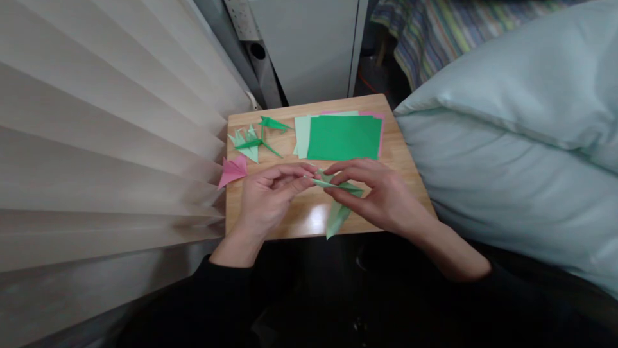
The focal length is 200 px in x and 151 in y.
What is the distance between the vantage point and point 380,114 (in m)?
0.466

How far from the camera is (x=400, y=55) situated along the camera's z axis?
677 millimetres

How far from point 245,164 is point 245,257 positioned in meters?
0.277

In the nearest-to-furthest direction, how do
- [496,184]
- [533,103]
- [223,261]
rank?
1. [223,261]
2. [533,103]
3. [496,184]

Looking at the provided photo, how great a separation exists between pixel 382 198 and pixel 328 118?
1.103ft

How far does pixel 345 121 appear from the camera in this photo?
470 mm

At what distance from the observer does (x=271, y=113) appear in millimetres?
506

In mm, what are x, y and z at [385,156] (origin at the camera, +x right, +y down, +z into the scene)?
(159, -50, 429)

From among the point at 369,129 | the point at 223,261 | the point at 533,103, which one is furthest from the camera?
the point at 369,129

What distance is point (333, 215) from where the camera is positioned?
0.260m

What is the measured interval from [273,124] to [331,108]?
0.513 feet

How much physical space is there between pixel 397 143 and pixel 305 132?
0.206 meters

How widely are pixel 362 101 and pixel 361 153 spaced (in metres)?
0.183

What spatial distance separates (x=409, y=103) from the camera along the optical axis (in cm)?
41.9

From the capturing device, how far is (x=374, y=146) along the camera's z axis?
440 mm

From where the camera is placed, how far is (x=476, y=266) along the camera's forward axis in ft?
0.668

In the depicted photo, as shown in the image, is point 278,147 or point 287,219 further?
point 278,147

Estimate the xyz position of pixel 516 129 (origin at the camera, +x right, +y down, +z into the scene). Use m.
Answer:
(0.302, -0.087, 0.303)

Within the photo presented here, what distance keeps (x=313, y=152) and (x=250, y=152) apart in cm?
14.6

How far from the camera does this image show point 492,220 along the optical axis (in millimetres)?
344

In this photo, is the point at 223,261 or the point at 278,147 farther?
the point at 278,147

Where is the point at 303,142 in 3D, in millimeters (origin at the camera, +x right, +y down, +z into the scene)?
(-12, -96, 462)
